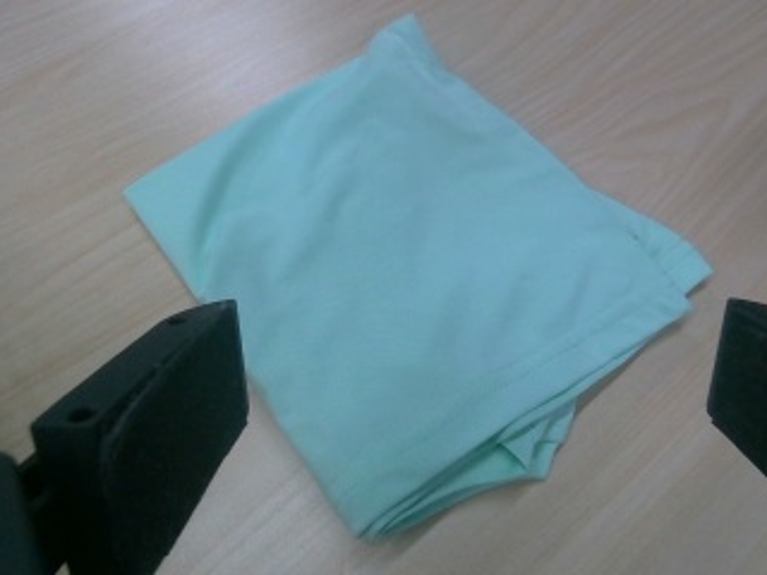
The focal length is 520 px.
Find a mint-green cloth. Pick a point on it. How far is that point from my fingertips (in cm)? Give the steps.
Where the fingertips would meet: pixel (468, 322), depth ≈ 11.4 cm
Mint-green cloth: pixel (451, 286), depth ≈ 20.6 cm
Ahead = object depth - fingertip depth = 20.6 - 11.4 = 9.2 cm
Right of the fingertips ≈ 0.1 cm
Down from the fingertips ≈ -0.8 cm
Distance = √(ahead² + right² + down²) = √(9.2² + 0.1² + (-0.8)²) = 9.2 cm
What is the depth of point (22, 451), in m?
0.189
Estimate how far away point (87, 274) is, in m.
0.226
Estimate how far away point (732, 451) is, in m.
0.191
